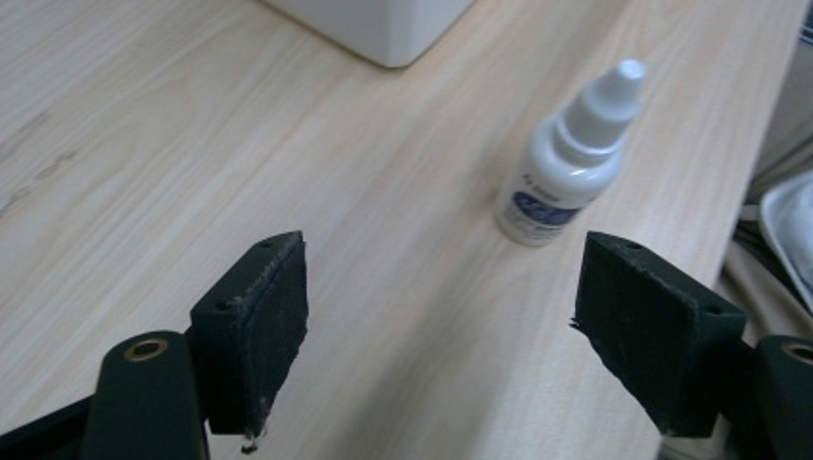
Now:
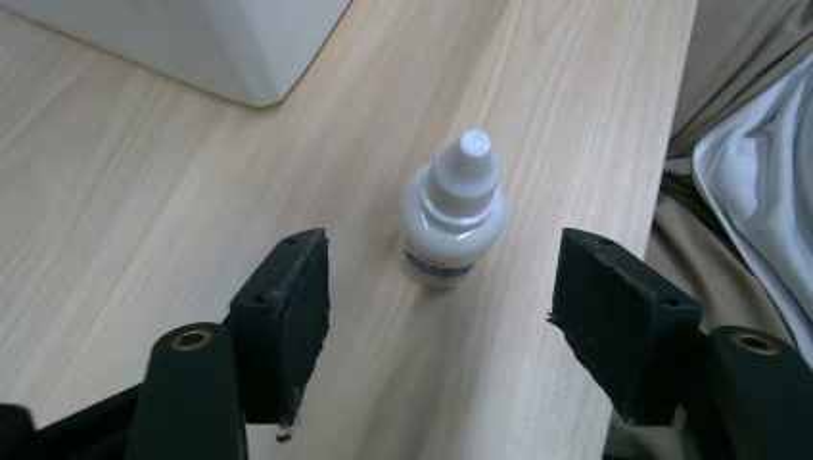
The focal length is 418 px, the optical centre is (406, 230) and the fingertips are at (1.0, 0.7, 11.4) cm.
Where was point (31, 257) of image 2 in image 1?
[174, 154]
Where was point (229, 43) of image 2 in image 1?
out of view
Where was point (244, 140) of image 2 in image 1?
[368, 93]
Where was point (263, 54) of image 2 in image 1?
[414, 13]
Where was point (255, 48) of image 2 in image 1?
[411, 5]
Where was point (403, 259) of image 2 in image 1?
[504, 207]
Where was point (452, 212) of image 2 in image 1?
[586, 140]
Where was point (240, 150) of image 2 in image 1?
[364, 100]
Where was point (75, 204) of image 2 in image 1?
[218, 118]
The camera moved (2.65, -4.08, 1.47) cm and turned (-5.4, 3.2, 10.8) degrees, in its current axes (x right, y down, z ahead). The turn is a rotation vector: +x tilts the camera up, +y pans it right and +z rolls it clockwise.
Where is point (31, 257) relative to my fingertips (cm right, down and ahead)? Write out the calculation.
Match in image 1: (174, 154)
Lens distortion: small
With the camera's turn undone = (174, 154) rotated by (5.4, -3.2, -10.8) degrees = (124, 159)
Shift in y = 159 − 257 = -98 px
Pixels from centre = 159 − 230 = -71 px
Depth = (focal length × move down − pixels from centre × move ahead) ÷ shift = (418 × (-4.08) − (-71) × 1.47) ÷ (-98) = (-1705.44 − (-104.37)) ÷ (-98) = -1601.07 ÷ (-98) = 16.3 cm
Right of the camera ≈ -14.8 cm
Down from the camera ≈ 1.1 cm
From the fingertips = (right, down, depth) − fingertips = (-14.8, 1.1, 16.3) − (1.0, 0.7, 11.4) = (-15.8, 0.4, 4.9) cm
Is that point where the fingertips would close? no
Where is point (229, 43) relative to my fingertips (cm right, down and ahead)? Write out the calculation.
Match in image 1: out of view, so can't triangulate
Depth by eye ≈ 13.7 cm
Right of the camera = (x − centre x) × depth ÷ focal length = (229 − 406) × 13.7 ÷ 418 = -5.8 cm
Down from the camera = (y − centre y) × depth ÷ focal length = (43 − 230) × 13.7 ÷ 418 = -6.1 cm
From the fingertips = (right, down, depth) − fingertips = (-5.8, -6.1, 13.7) − (1.0, 0.7, 11.4) = (-6.8, -6.8, 2.3) cm
Is that point where the fingertips would close? no
